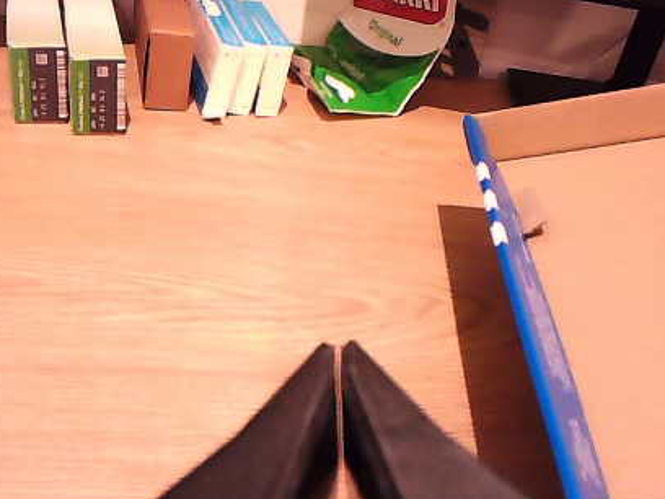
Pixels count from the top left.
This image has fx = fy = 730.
The desk located at column 105, row 274 is at a depth of thirty-five centimetres.
From the camera's viewpoint, the farther of pixel column 408, row 105 and pixel column 618, row 108 is pixel column 408, row 105.
Measured in 3D, the distance from the desk located at column 105, row 274 to pixel column 276, row 93 is twenty-one centimetres.
The z-distance from the camera to pixel column 362, row 149 is forty-nine centimetres.
The segment joining pixel column 496, row 341 and pixel column 214, row 93 has a length of twenty-five centimetres.
Relative to the camera, pixel column 442, row 341 sits at a depth of thirty-four centimetres.
For pixel column 496, row 341 versus pixel column 214, row 93, the deeper object is pixel column 214, row 93.
